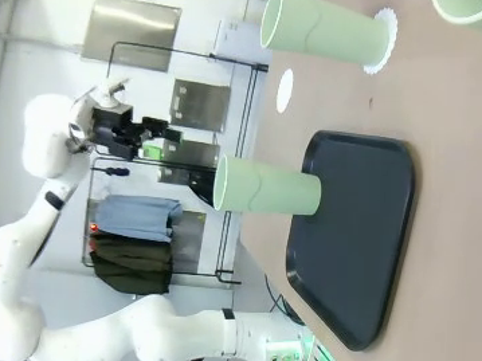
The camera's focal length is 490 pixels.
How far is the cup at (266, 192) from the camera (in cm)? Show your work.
True size ~ 7.2 cm
Edges: (265, 212), (269, 166)
Size in the image = sqrt((269 - 265)**2 + (212 - 166)**2) = 46 px
Distance from the camera = focal length * true size / size in the image = 490 * 7.2 / 46 = 76.7 cm
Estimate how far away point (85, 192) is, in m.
3.966
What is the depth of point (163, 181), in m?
4.195
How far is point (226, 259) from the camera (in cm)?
458.3
